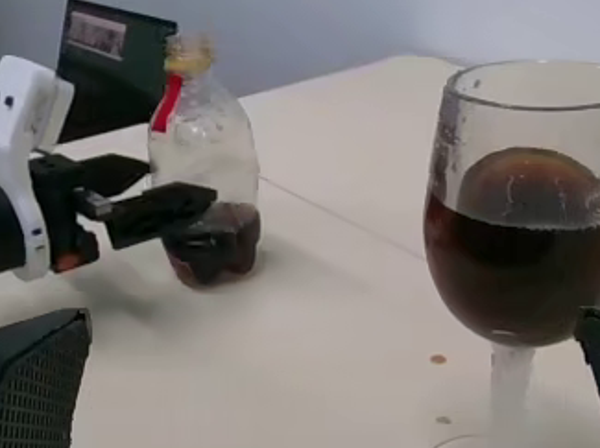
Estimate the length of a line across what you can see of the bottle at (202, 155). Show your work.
True span ≈ 15.1 cm
Endpoints: (190, 38), (216, 283)
Apparent span = √((216 - 190)² + (283 - 38)²) = 246 px
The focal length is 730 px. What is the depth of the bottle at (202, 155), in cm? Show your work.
Depth = focal length · true span / apparent span = 730 · 15.1 / 246 = 44.8 cm
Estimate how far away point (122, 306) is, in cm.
44.6
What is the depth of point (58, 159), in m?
0.435
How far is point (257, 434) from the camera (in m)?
0.344
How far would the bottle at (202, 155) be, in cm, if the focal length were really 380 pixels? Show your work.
Depth = focal length · true span / apparent span = 380 · 15.1 / 246 = 23.3 cm
